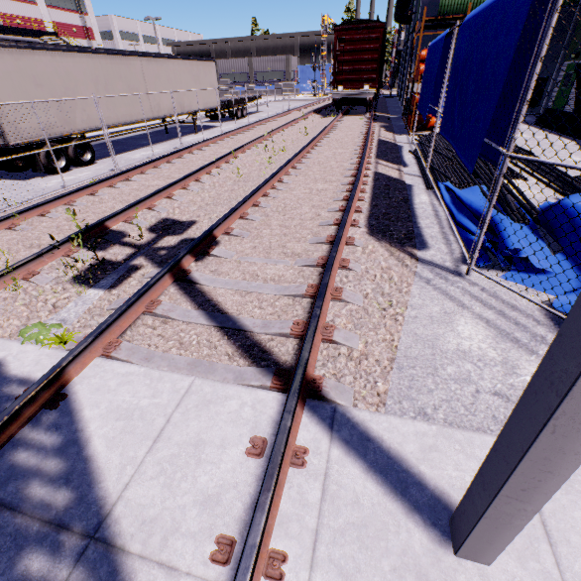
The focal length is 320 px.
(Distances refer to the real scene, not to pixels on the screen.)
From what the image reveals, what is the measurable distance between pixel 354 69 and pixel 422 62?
8715 millimetres

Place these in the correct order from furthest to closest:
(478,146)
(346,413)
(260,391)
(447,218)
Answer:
(447,218) → (478,146) → (260,391) → (346,413)

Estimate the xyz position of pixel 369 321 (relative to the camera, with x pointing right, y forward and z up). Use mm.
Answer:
(872, 3549, -346)

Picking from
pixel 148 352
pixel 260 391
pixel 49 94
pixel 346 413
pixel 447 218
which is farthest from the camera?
pixel 49 94

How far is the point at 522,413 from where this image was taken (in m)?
1.23

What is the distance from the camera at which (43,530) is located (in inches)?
72.8

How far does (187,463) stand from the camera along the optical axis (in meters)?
2.17

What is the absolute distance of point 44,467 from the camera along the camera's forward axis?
2.16 metres

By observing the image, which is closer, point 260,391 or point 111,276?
point 260,391

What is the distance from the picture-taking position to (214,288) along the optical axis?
164 inches

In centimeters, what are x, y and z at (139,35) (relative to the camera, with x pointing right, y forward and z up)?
(-3528, 7324, 5948)

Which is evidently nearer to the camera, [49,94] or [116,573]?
[116,573]

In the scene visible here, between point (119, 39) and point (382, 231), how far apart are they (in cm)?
9061

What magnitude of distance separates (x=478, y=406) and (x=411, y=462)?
36.9 inches

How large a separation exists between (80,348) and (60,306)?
1512 millimetres

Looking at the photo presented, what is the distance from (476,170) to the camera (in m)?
8.21

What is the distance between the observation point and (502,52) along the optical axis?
3.63 m

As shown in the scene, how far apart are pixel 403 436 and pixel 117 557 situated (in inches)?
75.4

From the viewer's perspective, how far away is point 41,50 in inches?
418

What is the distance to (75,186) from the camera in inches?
349

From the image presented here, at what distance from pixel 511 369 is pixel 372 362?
127cm

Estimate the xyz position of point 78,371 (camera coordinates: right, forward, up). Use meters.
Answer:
(-1.96, 2.88, -0.74)

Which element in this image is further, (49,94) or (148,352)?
(49,94)
